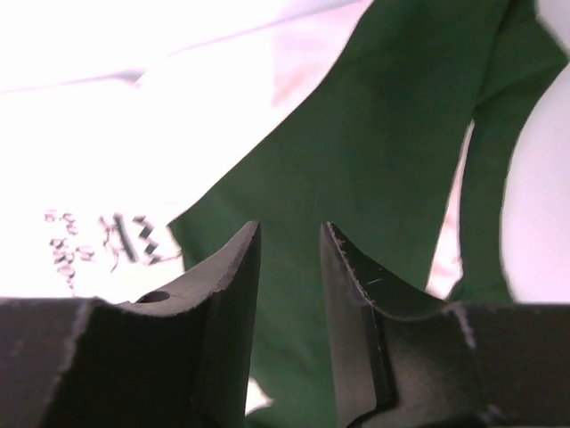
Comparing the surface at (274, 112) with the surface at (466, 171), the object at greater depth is the surface at (274, 112).
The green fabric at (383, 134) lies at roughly 9.2 inches from the camera.
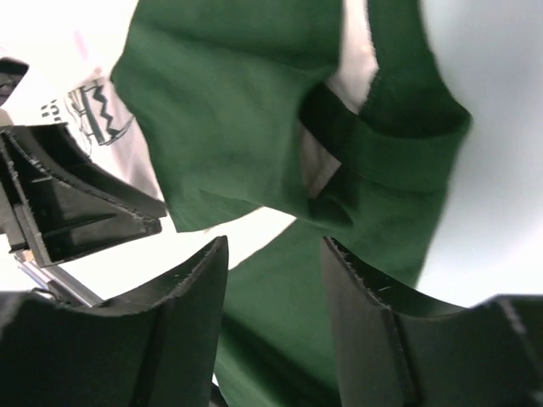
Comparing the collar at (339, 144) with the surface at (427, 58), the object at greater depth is the collar at (339, 144).
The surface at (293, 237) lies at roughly 8.9 inches from the camera.
